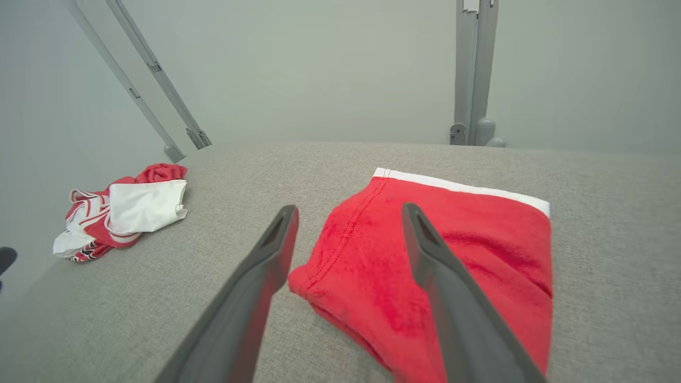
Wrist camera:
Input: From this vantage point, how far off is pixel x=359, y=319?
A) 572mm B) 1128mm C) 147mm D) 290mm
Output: C) 147mm
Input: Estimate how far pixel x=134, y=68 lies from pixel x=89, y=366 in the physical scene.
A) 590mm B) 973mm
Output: B) 973mm
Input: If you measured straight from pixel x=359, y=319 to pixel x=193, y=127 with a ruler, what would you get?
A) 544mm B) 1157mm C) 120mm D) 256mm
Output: B) 1157mm
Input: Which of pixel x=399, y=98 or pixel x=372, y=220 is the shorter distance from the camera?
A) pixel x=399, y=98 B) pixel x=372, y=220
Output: B) pixel x=372, y=220
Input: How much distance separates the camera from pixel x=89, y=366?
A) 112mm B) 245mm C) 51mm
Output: B) 245mm
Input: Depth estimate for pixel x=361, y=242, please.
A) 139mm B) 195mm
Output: B) 195mm
